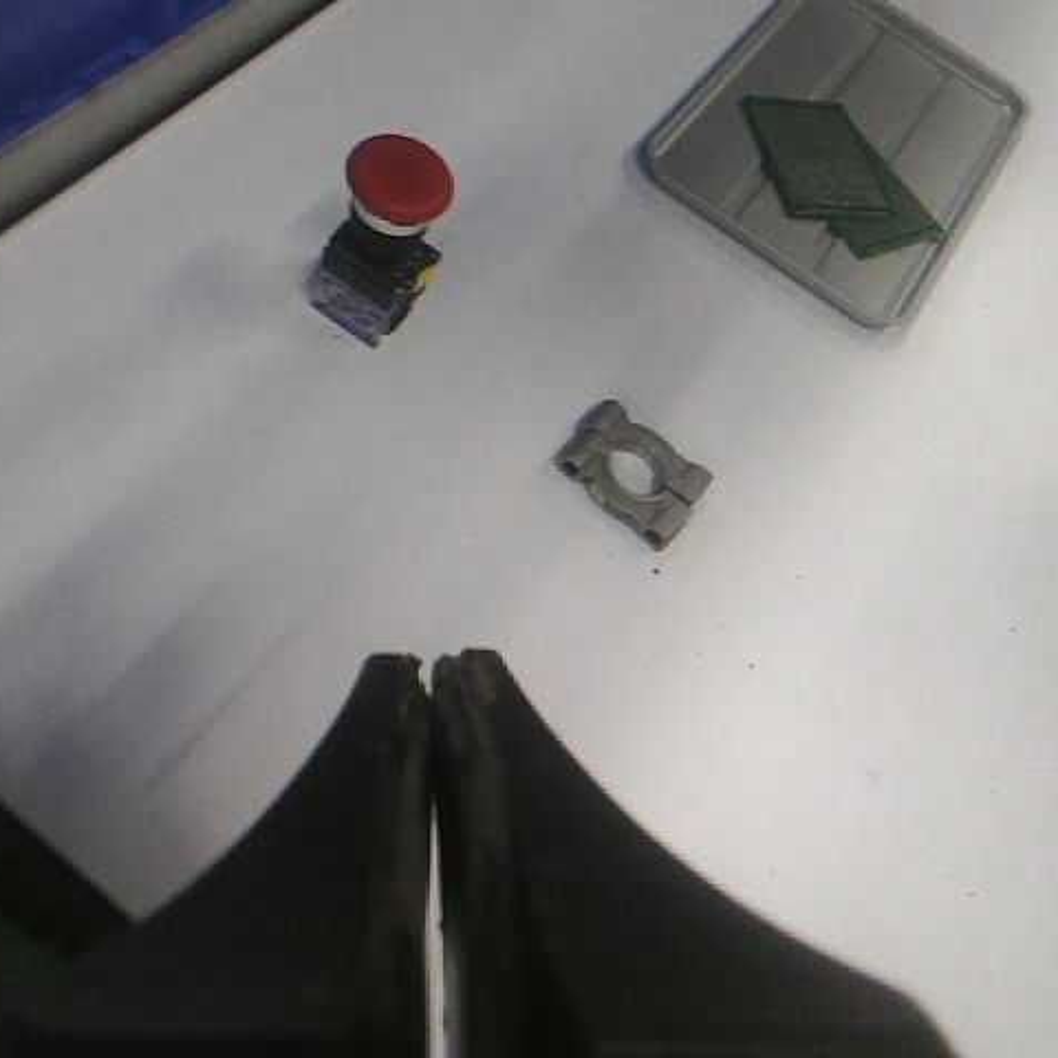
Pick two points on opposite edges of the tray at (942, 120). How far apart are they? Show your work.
Actual size ≈ 15.1 cm
Edges: (721, 59), (966, 224)
Size in pixels = √((966 - 721)² + (224 - 59)²) = 295 px
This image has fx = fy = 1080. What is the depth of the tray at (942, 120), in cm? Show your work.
Depth = focal length · actual size / size in pixels = 1080 · 15.1 / 295 = 55.3 cm
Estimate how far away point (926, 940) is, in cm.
36.8
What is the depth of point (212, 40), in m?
0.469
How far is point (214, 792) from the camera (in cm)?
33.8
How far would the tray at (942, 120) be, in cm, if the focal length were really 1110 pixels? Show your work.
Depth = focal length · actual size / size in pixels = 1110 · 15.1 / 295 = 56.8 cm
